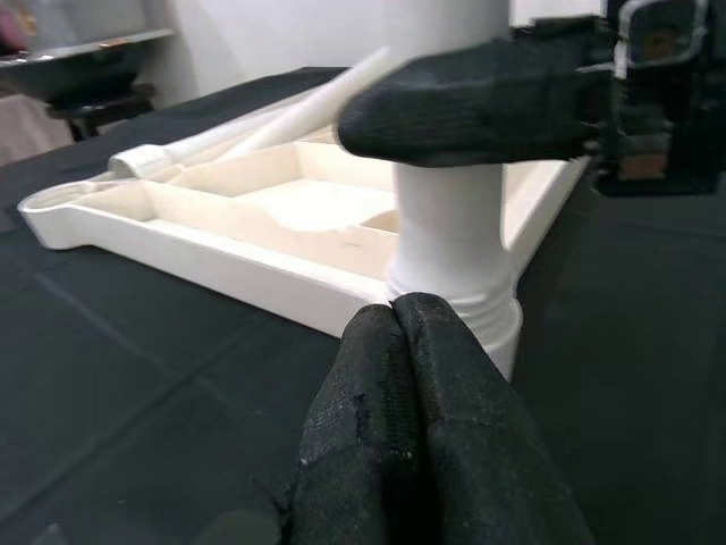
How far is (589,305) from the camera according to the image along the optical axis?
0.832 feet

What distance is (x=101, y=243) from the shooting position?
1.195 feet

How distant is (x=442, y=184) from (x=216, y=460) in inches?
6.19

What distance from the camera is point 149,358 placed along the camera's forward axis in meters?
0.265

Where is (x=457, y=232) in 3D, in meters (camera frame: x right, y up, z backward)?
(0.029, 0.012, -0.150)

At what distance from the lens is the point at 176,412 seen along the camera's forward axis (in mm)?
230

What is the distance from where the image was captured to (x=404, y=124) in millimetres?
114

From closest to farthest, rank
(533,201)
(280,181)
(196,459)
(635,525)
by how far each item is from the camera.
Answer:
(635,525) → (196,459) → (533,201) → (280,181)

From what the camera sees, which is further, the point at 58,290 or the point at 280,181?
the point at 280,181

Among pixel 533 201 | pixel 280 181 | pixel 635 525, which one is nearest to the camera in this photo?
pixel 635 525

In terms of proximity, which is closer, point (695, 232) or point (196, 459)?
point (196, 459)

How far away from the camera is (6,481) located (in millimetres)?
205

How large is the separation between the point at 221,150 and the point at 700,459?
395 mm

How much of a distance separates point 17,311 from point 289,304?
21.5 cm

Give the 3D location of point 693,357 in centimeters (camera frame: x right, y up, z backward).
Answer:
(15.4, -4.1, -21.6)

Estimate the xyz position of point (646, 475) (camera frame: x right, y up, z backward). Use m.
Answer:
(0.105, -0.078, -0.173)

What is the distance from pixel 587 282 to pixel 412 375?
23.5cm

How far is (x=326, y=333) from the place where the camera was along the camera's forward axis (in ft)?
0.830

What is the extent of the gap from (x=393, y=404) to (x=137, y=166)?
38.2cm

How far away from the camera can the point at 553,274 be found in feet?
0.923

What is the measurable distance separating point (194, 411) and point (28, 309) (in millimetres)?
182

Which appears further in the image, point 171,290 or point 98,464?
point 171,290

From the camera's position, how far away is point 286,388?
231 millimetres
